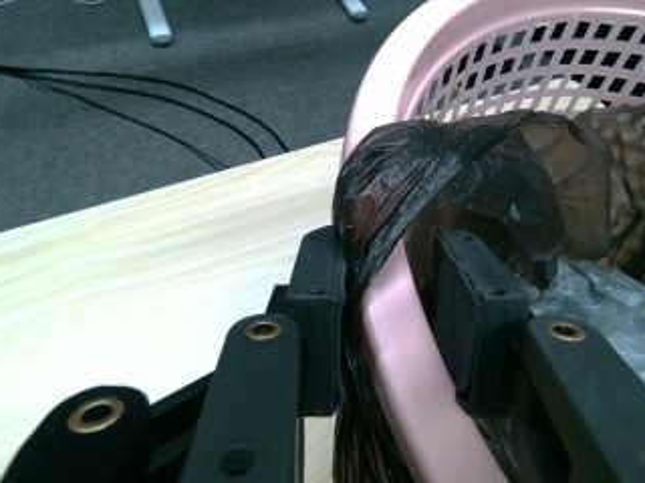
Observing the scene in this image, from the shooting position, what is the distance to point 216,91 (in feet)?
4.714

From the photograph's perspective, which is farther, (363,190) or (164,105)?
(164,105)

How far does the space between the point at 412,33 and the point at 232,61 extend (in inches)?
60.55

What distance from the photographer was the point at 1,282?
0.351 meters

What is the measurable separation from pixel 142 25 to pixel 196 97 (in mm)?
424

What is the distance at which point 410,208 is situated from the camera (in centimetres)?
8.7

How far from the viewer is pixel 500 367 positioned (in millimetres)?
75

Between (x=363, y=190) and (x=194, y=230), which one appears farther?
(x=194, y=230)

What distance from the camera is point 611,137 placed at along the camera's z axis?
201mm

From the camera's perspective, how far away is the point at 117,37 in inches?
60.24

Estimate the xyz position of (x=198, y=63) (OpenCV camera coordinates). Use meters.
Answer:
(-0.416, -0.603, 1.503)

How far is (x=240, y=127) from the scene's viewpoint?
1.360 metres

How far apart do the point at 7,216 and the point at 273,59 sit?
0.942 metres

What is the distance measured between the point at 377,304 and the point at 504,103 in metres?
0.165

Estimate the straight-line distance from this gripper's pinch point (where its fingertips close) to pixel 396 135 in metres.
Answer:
0.036

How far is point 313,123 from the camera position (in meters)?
1.404

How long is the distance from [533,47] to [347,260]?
0.528 feet

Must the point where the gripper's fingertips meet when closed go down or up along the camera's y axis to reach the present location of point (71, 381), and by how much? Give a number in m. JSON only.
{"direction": "down", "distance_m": 0.090}

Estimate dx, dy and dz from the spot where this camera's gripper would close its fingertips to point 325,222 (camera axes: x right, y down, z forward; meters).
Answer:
(-0.014, -0.025, 0.296)

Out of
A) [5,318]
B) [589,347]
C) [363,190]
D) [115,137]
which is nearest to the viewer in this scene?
[589,347]

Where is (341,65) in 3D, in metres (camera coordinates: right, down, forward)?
(0.071, -0.637, 1.575)

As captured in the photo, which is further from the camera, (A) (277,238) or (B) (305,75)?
(B) (305,75)

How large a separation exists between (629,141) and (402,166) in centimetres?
17.5

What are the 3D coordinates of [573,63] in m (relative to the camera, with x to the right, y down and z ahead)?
(0.119, -0.085, 0.198)

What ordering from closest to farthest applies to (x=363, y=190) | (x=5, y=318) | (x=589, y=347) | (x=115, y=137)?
(x=589, y=347), (x=363, y=190), (x=5, y=318), (x=115, y=137)

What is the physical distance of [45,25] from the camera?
1.526 m

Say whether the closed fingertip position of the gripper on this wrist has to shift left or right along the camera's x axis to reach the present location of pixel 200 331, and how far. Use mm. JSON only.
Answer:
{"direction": "left", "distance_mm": 110}
